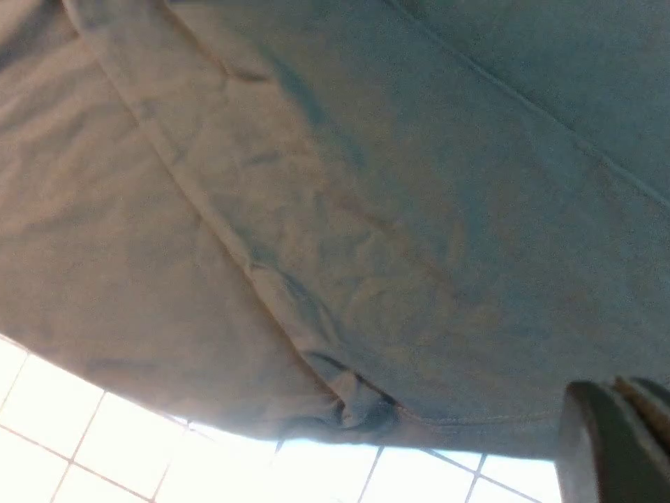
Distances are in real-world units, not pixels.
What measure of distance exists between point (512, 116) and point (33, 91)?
0.27 metres

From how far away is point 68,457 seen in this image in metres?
0.34

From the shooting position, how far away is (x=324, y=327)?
0.32 metres

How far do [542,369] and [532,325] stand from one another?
0.02 m

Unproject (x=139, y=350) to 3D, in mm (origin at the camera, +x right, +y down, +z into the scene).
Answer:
(-103, 52, 340)

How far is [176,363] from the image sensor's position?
1.102 ft

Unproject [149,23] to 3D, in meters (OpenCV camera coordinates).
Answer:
(-0.106, -0.131, 0.371)

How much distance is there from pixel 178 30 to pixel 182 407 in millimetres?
211

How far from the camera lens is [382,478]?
318mm

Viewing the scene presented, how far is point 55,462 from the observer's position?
341mm

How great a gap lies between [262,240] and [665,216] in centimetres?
20.7

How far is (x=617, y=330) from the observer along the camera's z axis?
0.31 metres

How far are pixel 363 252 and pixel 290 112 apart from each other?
0.291 ft

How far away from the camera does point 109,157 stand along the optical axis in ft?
1.19

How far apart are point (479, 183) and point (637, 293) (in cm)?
9.6

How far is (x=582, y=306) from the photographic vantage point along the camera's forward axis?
31.1cm

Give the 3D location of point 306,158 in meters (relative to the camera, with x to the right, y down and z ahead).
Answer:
(-0.015, -0.051, 0.345)

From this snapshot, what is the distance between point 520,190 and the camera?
1.064 ft
